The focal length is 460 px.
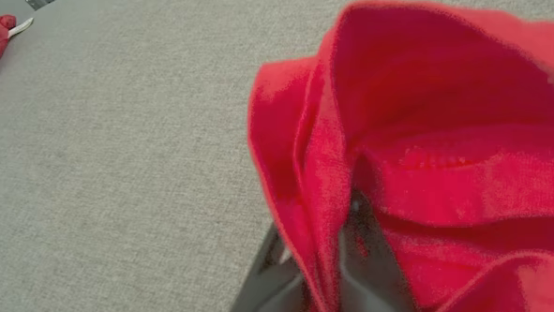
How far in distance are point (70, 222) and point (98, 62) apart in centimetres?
14.7

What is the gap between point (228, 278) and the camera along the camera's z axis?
7.27 inches

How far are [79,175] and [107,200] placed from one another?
0.039 metres

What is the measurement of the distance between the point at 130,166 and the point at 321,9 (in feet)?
0.451

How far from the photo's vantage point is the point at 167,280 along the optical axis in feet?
0.654

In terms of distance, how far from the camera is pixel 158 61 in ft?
1.020

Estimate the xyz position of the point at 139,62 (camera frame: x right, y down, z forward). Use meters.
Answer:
(-0.094, -0.064, 0.324)

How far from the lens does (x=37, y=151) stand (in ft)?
1.049

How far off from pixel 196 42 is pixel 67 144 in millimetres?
106

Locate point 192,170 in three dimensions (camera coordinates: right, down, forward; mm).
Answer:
(-42, 8, 231)

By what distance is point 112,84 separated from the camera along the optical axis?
324 mm

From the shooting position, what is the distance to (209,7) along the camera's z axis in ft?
1.061

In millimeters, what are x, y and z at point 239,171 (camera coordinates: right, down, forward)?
(-17, 8, 216)

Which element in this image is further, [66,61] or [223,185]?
[66,61]

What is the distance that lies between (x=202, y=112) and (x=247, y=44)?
2.03 inches

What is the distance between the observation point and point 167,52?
0.313 metres

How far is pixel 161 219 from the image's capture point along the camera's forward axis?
0.223 m

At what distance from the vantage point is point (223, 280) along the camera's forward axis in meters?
0.185
